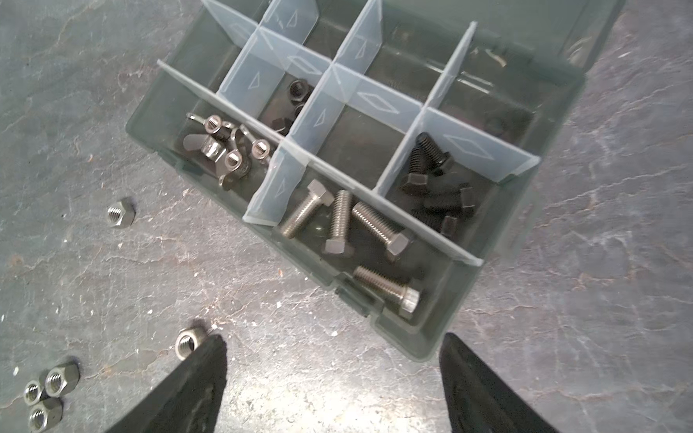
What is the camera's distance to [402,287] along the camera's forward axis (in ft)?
0.631

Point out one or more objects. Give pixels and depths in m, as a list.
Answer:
- organiser box [426,336]: 0.177 m
- black screws [416,183]: 0.199 m

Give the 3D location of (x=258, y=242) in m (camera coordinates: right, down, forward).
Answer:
(-0.082, 0.022, 0.238)

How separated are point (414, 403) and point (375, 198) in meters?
0.146

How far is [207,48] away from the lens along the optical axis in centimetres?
24.3

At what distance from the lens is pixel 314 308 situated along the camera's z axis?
0.222m

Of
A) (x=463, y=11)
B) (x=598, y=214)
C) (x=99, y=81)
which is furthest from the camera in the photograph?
(x=99, y=81)

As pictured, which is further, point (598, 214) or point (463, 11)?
point (463, 11)

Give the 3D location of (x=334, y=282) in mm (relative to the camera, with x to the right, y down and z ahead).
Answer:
(-8, 41, 175)

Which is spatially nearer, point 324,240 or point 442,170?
point 442,170

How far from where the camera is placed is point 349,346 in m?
0.214

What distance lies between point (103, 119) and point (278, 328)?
0.310 metres

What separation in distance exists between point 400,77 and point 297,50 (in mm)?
93

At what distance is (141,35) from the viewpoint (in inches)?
11.75

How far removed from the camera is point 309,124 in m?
0.197

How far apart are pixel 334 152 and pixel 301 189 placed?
0.043m

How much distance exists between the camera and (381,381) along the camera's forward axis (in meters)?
0.207

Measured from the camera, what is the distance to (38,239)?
0.283m
